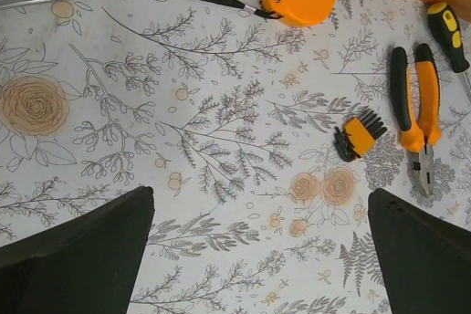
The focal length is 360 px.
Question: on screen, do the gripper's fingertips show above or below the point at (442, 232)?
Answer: Above.

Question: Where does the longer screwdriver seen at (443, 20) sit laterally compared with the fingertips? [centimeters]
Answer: 18.0 cm right.

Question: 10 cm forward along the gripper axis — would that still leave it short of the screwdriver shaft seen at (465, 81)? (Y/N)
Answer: Y.

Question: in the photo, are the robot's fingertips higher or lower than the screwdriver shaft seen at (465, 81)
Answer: Lower.

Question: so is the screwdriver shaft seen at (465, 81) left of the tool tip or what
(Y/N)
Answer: N.

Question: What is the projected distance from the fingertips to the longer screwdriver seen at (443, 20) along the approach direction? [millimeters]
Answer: 241 mm.

